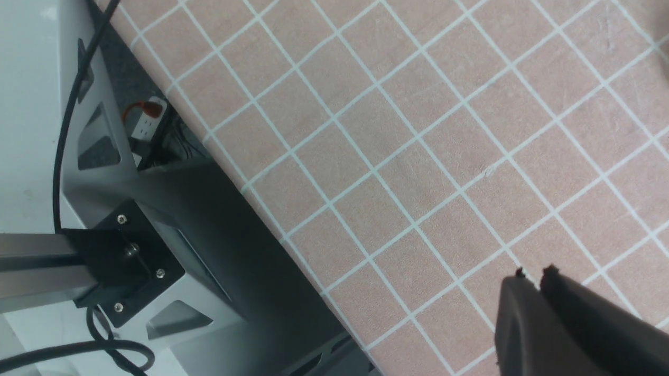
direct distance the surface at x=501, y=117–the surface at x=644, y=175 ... 3.9 inches.
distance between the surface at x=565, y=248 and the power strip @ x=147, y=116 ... 47.5 inches.
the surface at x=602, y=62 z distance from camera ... 12.8 inches.
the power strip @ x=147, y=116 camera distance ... 51.4 inches.
